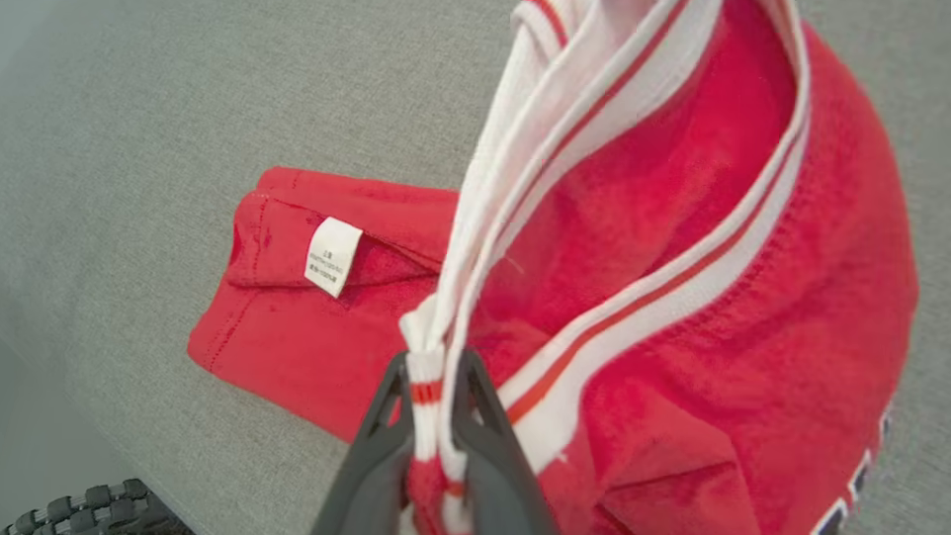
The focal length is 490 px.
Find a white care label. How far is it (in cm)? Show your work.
Pixel: (332, 256)
Opposite edges: (319, 287), (342, 222)
Span in pixels = √((342 - 319)² + (287 - 222)²) = 69 px
Real span ≈ 3.1 cm
Depth = focal length × real span / span in pixels = 490 × 3.1 / 69 = 22.0 cm
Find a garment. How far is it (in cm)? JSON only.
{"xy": [672, 316], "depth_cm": 14.0}
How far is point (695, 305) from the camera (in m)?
0.140
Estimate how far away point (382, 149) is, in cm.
25.5
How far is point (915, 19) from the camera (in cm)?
20.7
